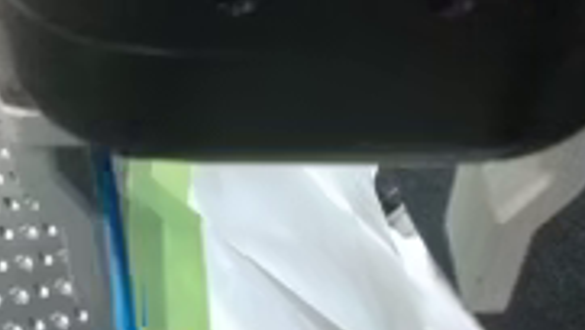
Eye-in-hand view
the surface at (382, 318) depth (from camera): 68.9 centimeters
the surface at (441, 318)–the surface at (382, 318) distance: 13.5 centimeters
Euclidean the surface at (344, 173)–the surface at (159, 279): 43.6 centimeters
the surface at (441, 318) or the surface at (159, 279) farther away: the surface at (441, 318)
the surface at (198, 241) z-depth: 51.3 centimeters
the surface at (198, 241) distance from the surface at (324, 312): 11.3 centimeters
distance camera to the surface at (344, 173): 87.6 centimeters
